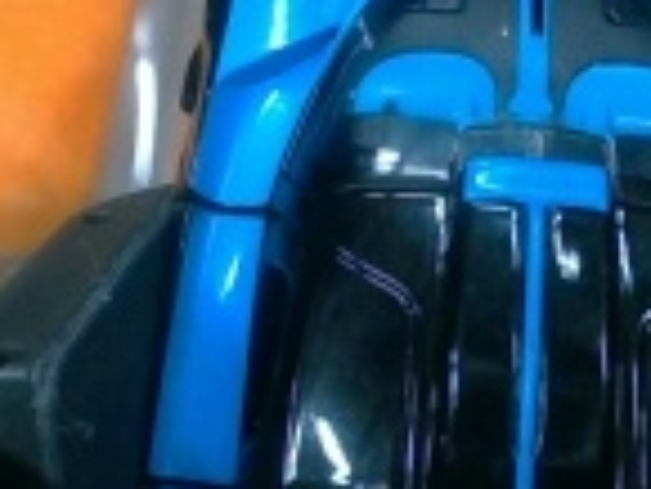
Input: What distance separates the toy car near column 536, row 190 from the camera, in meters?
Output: roughly 0.081 meters
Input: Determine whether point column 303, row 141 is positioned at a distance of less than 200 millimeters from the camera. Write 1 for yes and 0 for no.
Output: 1
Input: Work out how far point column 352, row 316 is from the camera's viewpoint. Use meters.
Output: roughly 0.083 meters
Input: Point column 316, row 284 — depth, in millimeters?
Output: roughly 84 millimeters
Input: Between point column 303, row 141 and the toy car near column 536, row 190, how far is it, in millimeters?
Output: roughly 20 millimeters
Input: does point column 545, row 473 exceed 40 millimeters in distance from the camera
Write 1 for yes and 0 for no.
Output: 1
